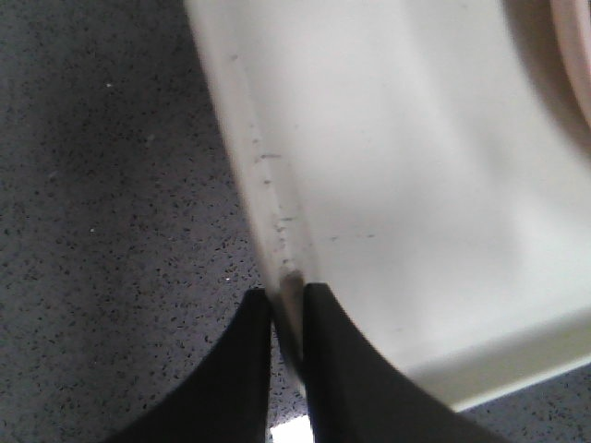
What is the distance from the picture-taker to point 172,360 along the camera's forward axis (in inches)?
9.81

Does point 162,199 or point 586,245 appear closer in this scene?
point 586,245

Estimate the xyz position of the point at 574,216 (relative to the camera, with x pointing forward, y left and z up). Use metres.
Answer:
(0.171, -0.108, -0.006)

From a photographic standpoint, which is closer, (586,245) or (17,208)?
(586,245)

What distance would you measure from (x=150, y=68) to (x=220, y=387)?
0.233m

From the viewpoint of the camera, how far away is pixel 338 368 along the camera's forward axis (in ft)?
0.260

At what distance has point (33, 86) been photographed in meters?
0.265

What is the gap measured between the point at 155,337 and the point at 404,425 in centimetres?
21.1

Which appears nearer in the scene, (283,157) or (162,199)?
(283,157)

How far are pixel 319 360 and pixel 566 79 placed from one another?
14.7 centimetres

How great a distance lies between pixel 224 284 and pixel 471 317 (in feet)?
0.446

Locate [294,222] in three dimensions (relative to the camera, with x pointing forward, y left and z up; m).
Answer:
(0.159, -0.003, -0.008)

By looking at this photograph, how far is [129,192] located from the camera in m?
0.260

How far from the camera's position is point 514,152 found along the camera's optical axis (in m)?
0.169

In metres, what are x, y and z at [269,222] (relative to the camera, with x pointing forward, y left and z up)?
(0.163, 0.005, -0.008)

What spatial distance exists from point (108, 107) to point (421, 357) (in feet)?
0.697

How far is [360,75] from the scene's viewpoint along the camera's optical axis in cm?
16.9

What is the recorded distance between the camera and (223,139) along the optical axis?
0.824ft

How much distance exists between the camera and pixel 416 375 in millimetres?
160

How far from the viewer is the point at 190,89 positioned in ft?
0.872

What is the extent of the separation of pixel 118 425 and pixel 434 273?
0.608ft
